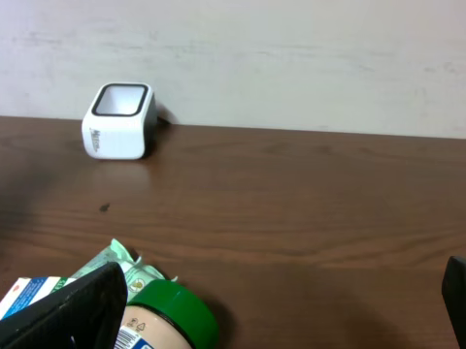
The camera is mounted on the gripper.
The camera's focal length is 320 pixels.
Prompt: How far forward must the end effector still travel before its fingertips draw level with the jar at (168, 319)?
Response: 2.6 in

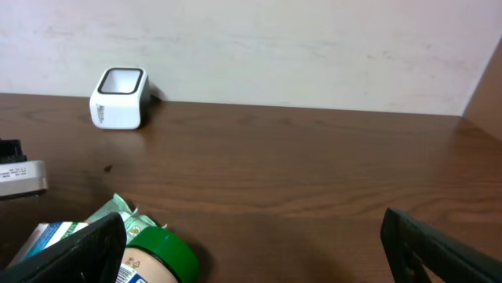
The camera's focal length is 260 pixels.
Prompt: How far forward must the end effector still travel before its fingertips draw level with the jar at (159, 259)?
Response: 2.7 in

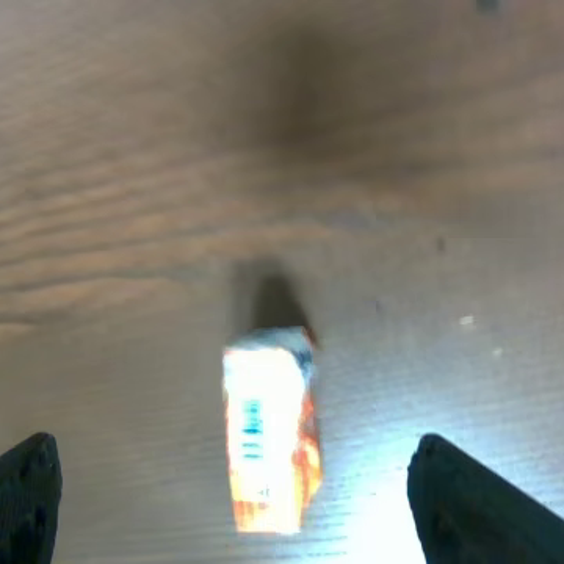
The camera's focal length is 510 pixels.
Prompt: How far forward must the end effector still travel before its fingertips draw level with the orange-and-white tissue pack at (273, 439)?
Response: 3.0 in

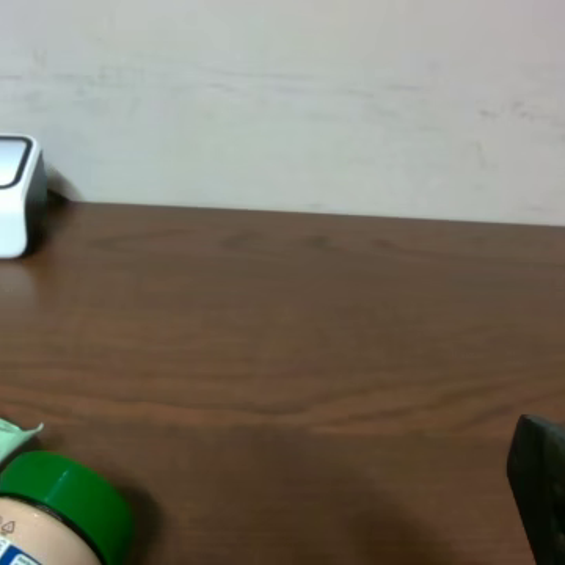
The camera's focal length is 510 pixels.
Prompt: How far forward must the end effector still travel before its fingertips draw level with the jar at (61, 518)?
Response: 2.7 in

